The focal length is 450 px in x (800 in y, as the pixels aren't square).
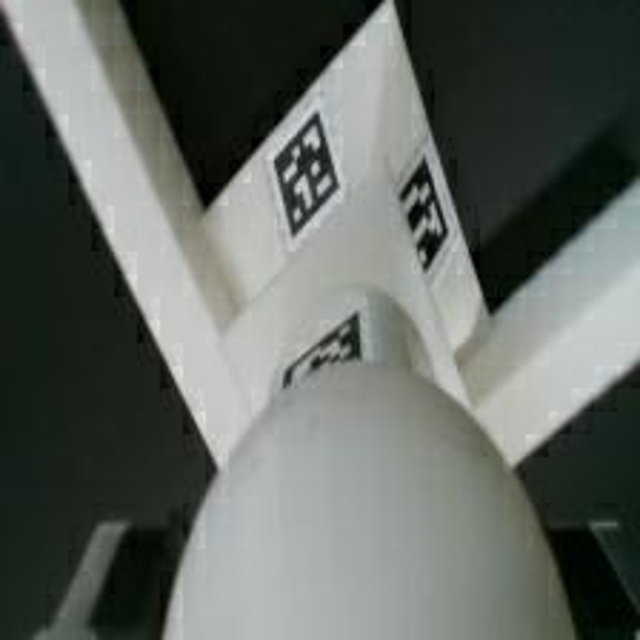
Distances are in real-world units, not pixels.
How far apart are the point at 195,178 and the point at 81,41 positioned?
5.0 cm

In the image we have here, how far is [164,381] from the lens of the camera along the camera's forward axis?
0.203 m

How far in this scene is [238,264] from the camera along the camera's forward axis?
17.8 cm

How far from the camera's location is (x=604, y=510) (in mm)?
211

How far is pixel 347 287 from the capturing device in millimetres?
123

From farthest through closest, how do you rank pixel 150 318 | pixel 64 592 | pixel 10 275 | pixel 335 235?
pixel 64 592 > pixel 10 275 > pixel 150 318 > pixel 335 235

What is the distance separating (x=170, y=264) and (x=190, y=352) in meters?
0.020

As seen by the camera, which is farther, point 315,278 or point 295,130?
point 295,130

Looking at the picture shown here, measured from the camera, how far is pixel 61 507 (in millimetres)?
219

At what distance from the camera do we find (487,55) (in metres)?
0.169

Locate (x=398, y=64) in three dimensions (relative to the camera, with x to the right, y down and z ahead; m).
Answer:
(0.026, -0.050, 0.159)

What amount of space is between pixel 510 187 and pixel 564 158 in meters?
0.021

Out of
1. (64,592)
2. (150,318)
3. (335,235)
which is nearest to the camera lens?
(335,235)

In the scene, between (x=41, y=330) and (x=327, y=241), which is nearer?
(x=327, y=241)

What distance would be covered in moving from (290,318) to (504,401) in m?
0.087

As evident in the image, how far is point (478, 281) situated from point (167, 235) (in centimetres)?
12.3

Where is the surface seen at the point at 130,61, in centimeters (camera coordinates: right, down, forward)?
(-7.0, -5.2, 16.4)

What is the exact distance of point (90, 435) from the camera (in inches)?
8.26

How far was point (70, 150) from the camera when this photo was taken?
0.494 ft

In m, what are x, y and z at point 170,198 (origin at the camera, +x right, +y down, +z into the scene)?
(-0.055, -0.023, 0.162)

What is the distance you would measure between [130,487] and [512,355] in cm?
17.3

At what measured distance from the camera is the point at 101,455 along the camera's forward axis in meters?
0.212

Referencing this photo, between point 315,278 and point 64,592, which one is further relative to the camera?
point 64,592
